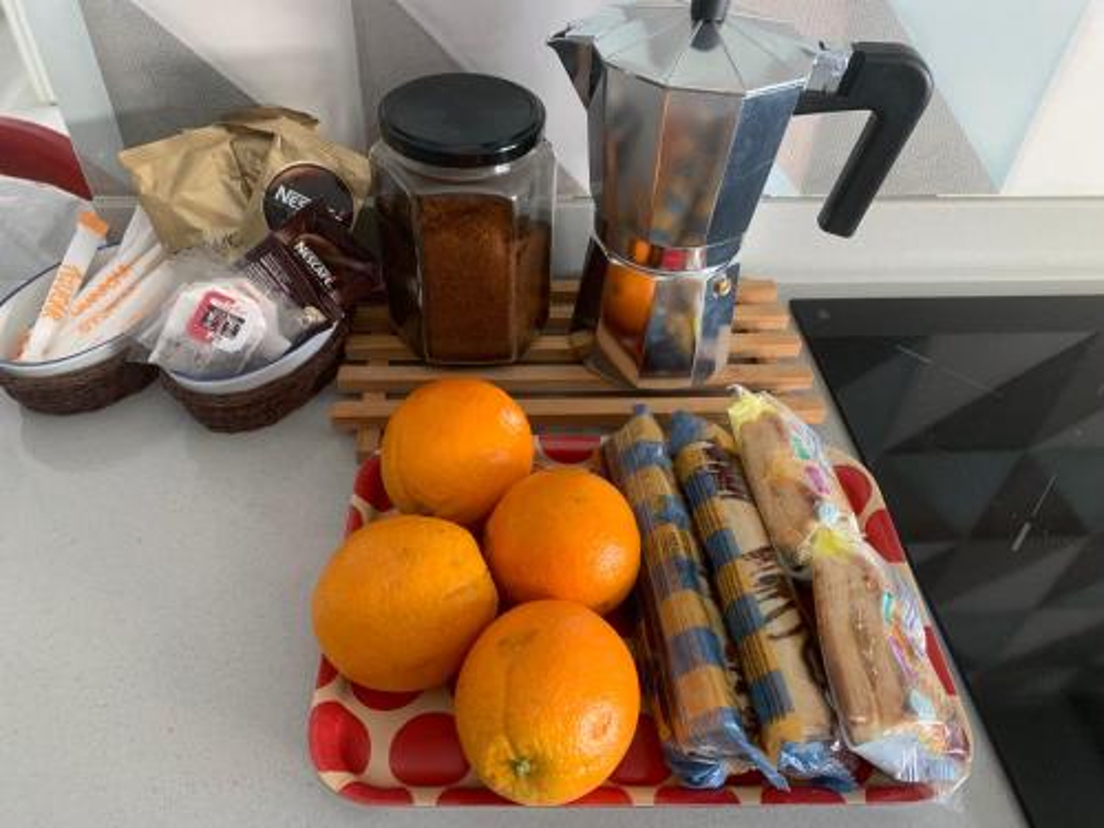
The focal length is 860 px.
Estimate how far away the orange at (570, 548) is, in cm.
46.8
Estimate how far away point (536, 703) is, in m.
0.404
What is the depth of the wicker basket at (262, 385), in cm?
62.6
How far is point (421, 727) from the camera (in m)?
0.466
